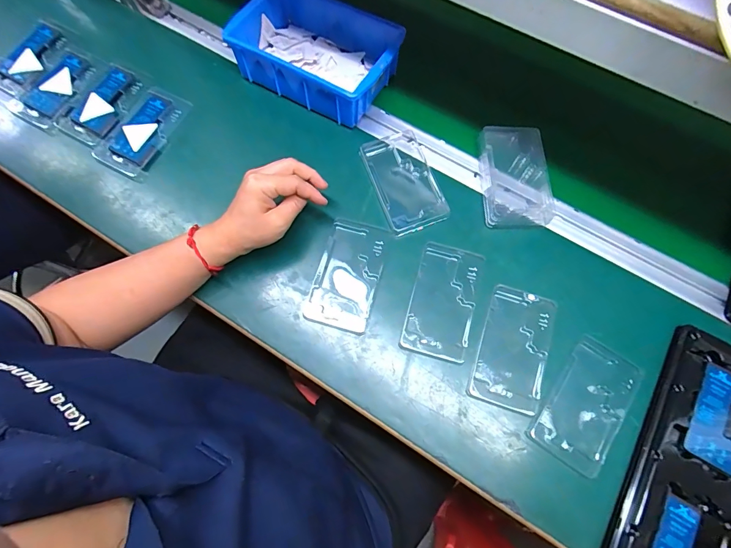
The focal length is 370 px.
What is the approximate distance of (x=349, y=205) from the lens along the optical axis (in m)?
0.46

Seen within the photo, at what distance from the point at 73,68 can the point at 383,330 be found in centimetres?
57.6

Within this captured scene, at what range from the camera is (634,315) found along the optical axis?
41.4 cm

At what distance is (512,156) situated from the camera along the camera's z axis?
0.48m

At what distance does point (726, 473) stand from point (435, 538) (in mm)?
760

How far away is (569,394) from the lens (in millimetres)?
389

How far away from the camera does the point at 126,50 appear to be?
560mm

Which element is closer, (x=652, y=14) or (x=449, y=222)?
(x=652, y=14)

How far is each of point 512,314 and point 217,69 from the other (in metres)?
0.52

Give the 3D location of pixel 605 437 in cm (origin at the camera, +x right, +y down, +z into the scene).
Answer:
(24.1, 16.4, 37.5)

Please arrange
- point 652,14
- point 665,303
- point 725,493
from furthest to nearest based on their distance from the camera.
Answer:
point 665,303 → point 725,493 → point 652,14

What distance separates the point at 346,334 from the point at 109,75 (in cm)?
48.7

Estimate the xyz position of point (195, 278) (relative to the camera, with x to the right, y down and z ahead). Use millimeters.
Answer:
(-183, 5, 402)

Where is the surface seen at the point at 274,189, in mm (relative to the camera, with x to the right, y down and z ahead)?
(-93, -86, 380)

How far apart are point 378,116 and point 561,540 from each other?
51.7 cm

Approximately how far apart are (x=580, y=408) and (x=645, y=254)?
204 millimetres

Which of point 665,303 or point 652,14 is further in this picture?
point 665,303

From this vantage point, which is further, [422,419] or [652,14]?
[422,419]

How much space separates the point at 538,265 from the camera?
1.408 ft

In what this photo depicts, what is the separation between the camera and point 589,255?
439mm

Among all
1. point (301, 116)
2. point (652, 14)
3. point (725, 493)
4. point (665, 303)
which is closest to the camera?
point (652, 14)

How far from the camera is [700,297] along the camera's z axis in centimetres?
42.5

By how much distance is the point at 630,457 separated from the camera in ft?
1.20
